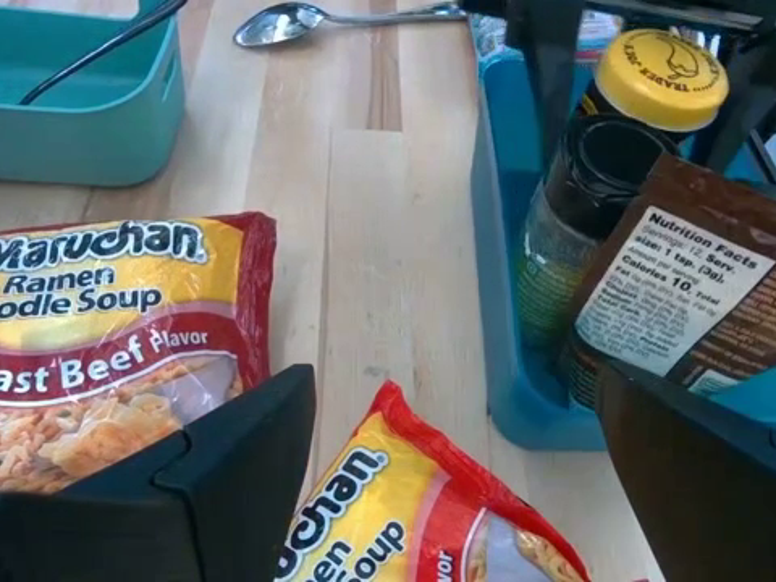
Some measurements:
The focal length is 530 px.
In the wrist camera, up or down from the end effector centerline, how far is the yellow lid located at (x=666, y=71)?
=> Moving 7 centimeters up aligns it.
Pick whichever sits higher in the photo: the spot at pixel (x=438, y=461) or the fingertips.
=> The fingertips are higher in the photo.
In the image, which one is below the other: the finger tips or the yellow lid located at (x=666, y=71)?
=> The finger tips appear below the yellow lid located at (x=666, y=71) in the image.
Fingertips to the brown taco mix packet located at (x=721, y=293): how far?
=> roughly 11 centimeters
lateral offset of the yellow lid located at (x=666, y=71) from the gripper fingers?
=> Close to 8 centimeters to the right.
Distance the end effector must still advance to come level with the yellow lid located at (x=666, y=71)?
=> 12 centimeters more.
